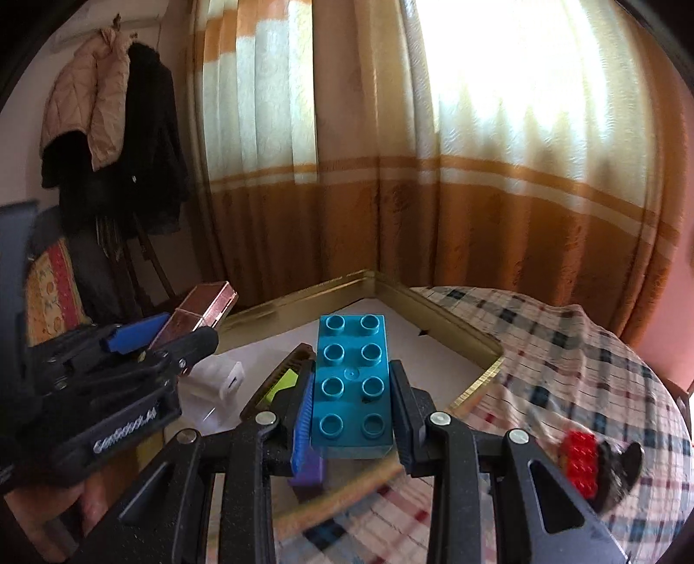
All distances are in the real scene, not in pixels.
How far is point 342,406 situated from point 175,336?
0.413ft

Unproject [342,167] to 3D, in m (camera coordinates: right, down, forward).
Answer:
(-0.021, -0.331, 0.612)

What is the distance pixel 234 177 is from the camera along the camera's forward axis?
1.041m

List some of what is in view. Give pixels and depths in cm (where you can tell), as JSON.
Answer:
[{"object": "plaid cloth", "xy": [564, 355], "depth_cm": 23.7}, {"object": "teal brick", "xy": [352, 381], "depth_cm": 10.3}, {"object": "red brick", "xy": [579, 461]}]

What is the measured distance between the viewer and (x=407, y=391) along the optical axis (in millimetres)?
90

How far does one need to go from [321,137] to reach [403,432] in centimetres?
68.3

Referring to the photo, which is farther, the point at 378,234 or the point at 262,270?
the point at 262,270

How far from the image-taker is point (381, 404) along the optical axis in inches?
3.79

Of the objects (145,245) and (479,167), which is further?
(145,245)

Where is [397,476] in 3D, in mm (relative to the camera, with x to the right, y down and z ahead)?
(35, 130, 163)

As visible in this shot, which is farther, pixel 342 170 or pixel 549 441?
pixel 342 170

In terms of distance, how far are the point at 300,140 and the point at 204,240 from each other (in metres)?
1.004

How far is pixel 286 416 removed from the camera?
0.253ft

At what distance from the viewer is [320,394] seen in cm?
10.0

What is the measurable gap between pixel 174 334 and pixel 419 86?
66.2 cm

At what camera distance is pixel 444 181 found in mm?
542

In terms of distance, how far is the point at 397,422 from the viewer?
8.6 centimetres

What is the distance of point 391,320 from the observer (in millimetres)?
302
